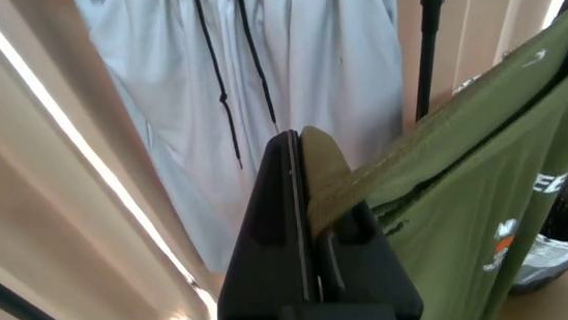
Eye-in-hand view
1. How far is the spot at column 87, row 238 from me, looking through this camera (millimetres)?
609
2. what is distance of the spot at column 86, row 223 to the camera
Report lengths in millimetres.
586
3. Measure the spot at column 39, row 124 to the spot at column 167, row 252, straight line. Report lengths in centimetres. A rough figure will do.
38
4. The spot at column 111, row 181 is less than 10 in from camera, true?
no
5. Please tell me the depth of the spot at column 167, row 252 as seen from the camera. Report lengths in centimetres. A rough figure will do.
73
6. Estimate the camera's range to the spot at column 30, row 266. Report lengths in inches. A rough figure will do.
23
